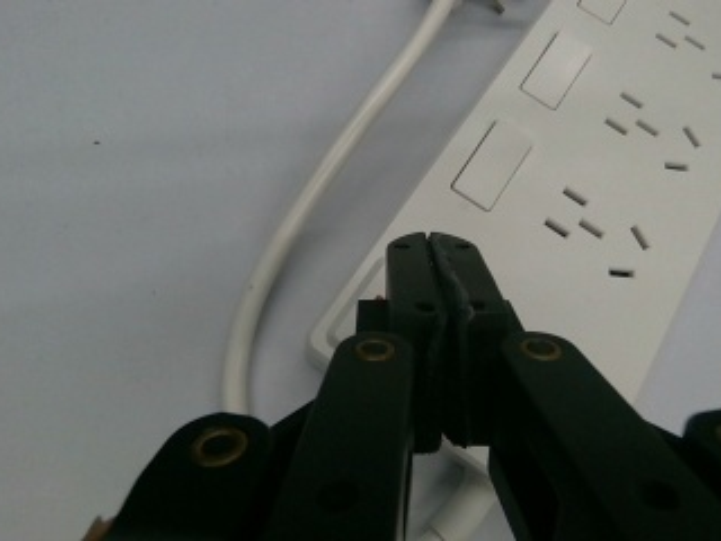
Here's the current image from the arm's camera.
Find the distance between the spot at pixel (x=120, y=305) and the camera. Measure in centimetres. 15.5
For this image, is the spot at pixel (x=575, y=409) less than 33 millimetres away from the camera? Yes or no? No.
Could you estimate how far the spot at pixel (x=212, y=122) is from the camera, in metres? 0.174
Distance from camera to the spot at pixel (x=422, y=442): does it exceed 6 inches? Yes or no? No.
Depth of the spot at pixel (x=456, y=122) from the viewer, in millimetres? 181
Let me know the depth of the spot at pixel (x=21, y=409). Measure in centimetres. 14.6
